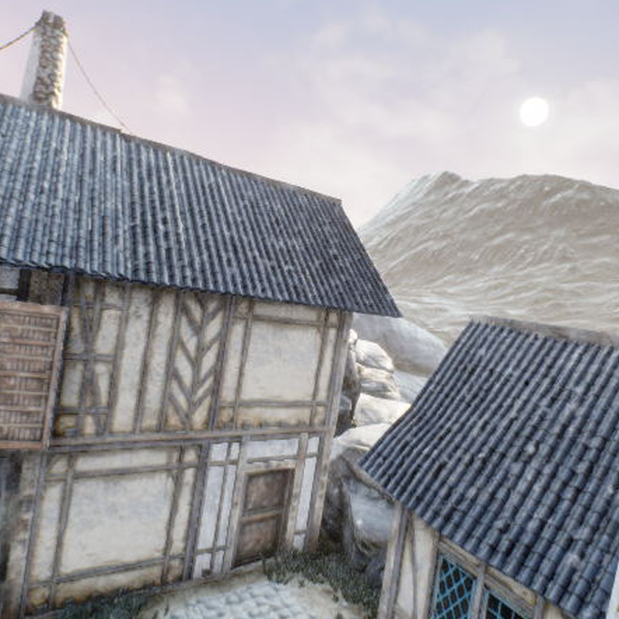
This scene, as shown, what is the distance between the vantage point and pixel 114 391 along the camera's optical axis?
808 centimetres

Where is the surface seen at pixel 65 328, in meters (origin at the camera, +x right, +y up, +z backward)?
(-3.71, -0.29, -7.31)

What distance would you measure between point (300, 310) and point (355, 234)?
11.7ft

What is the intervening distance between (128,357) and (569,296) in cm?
6937

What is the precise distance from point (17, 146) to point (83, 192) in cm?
148

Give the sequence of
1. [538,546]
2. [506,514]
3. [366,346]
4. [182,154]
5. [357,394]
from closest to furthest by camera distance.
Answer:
1. [538,546]
2. [506,514]
3. [182,154]
4. [357,394]
5. [366,346]

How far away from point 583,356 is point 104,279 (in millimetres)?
7985

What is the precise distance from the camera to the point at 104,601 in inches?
329

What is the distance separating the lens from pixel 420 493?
22.1ft

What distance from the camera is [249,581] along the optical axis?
943cm

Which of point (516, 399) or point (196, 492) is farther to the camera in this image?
point (196, 492)

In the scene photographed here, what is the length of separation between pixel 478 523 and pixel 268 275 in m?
5.72

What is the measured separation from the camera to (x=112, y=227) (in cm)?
808

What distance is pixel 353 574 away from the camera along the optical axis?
31.9 ft

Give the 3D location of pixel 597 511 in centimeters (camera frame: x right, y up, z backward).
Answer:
(348, -245, -510)

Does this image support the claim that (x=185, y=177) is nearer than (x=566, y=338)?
No

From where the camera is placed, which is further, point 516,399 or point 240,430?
point 240,430

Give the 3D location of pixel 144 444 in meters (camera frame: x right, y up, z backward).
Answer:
(-2.90, -2.42, -8.41)

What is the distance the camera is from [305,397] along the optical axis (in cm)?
1000

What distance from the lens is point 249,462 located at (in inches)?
373

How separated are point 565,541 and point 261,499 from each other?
6348 mm

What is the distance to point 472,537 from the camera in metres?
5.83

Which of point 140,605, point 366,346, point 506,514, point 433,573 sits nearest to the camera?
point 506,514
